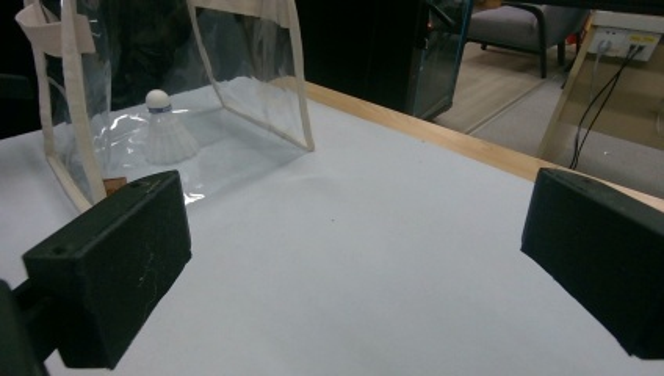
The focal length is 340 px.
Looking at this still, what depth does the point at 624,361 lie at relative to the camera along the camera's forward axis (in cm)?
22.1

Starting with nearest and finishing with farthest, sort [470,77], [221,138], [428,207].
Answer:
[428,207]
[221,138]
[470,77]

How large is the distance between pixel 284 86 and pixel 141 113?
0.231 m

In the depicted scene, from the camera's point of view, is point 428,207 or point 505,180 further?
point 505,180

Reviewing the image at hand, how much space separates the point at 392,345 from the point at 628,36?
1.418m

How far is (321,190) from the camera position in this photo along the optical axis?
36.9cm

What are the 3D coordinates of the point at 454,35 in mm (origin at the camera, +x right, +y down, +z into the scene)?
(680, -839, 1864)

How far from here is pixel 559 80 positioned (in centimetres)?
293.1

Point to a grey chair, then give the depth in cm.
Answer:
(514,22), 296.2 cm

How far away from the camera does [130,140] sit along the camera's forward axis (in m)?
0.451

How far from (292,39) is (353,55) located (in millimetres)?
1161

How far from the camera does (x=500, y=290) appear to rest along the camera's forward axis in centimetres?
26.6

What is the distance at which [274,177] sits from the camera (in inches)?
15.29

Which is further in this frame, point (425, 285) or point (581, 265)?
point (425, 285)

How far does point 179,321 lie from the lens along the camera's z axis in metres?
0.240

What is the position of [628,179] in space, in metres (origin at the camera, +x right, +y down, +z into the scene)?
(1.459, -0.041, 1.657)

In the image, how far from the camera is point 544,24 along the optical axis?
9.443ft

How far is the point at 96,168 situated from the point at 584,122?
156.8 cm
